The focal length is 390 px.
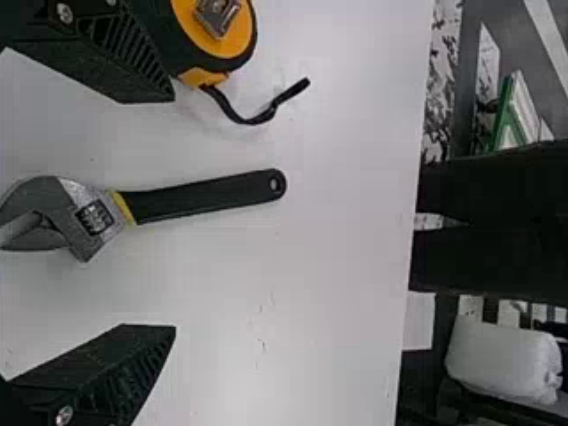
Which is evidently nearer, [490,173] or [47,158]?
[47,158]

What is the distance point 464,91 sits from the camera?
2410 mm

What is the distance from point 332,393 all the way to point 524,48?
4059 millimetres

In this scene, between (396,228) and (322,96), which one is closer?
(322,96)

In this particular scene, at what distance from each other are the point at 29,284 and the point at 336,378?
0.272 m

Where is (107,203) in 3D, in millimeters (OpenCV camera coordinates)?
(-99, -5, 225)

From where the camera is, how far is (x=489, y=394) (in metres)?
2.169

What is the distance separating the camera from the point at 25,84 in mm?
207

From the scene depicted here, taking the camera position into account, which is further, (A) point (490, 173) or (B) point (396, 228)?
(A) point (490, 173)

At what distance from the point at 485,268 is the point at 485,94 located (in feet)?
7.696

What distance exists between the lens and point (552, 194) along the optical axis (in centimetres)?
70.7

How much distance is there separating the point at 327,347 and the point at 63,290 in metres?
0.230

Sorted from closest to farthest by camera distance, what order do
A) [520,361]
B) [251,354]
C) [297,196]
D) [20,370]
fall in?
[20,370] < [251,354] < [297,196] < [520,361]

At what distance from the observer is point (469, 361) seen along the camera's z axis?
200.2cm

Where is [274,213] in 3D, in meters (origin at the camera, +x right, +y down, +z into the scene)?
(-0.007, 0.001, 0.319)

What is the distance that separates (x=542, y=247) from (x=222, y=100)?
0.717 meters

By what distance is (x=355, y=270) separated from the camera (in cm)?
39.1

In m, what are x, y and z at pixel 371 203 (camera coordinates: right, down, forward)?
(0.095, -0.011, 0.411)

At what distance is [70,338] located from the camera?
21.9 cm

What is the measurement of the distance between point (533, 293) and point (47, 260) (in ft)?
2.737

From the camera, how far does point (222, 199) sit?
0.275m

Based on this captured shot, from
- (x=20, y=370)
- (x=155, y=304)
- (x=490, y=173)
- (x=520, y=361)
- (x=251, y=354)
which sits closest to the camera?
(x=20, y=370)

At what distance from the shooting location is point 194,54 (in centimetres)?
23.2
